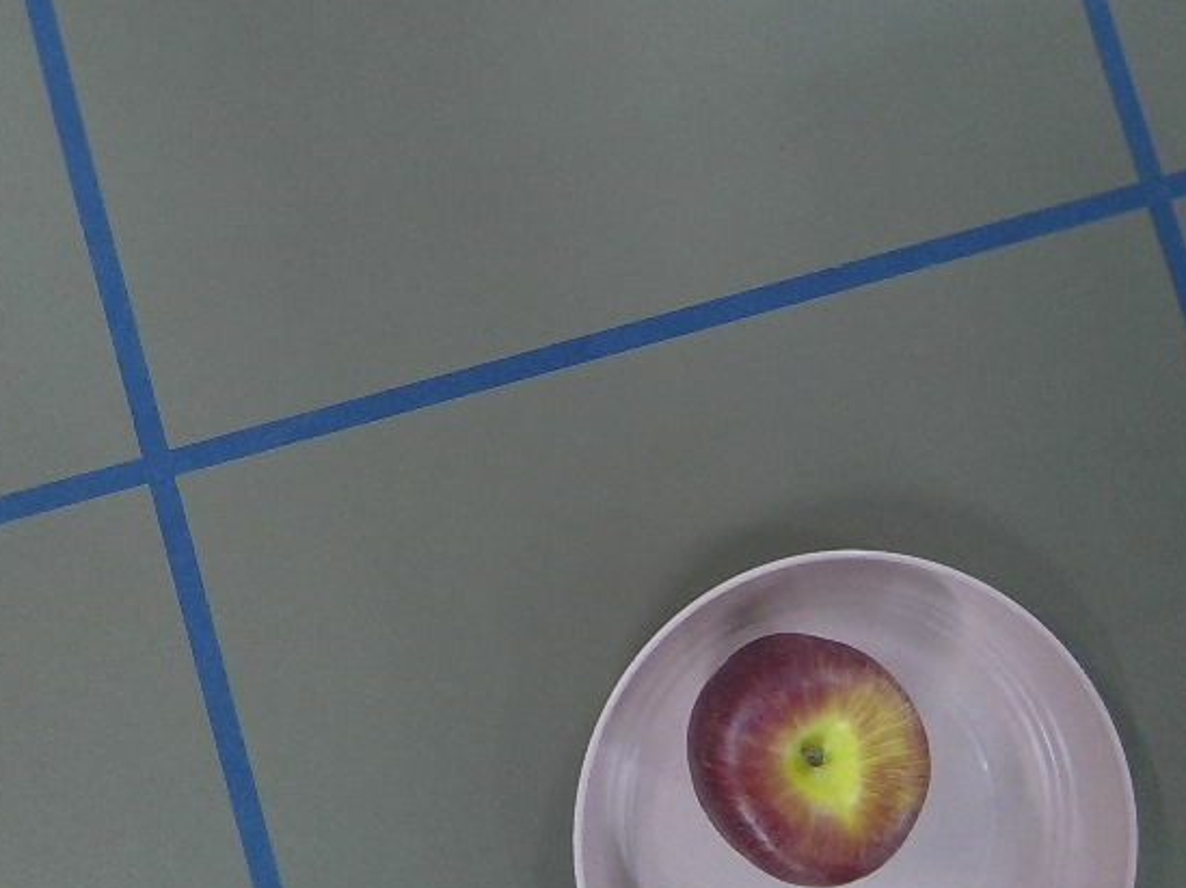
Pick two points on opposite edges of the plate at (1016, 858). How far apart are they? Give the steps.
Actual size ≈ 19.1 cm
Edge pixels: (588, 750), (1122, 750)
Size in pixels = 1122 - 588 = 534 px
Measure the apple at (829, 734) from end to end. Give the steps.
Actual size ≈ 7.4 cm
Edge pixels: (731, 845), (887, 669)
Size in pixels = √((887 - 731)² + (845 - 669)²) = 235 px
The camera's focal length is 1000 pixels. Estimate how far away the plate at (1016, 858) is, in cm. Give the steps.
Distance from the camera = focal length · actual size / size in pixels = 1000 · 19.1 / 534 = 35.8 cm
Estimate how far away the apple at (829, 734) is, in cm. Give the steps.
Distance from the camera = focal length · actual size / size in pixels = 1000 · 7.4 / 235 = 31.5 cm
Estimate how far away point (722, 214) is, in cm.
39.2
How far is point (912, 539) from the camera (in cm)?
38.6
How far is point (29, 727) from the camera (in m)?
0.371
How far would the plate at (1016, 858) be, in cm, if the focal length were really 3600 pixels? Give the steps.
Distance from the camera = focal length · actual size / size in pixels = 3600 · 19.1 / 534 = 128.8 cm
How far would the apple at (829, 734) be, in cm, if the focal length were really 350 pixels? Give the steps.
Distance from the camera = focal length · actual size / size in pixels = 350 · 7.4 / 235 = 11.0 cm
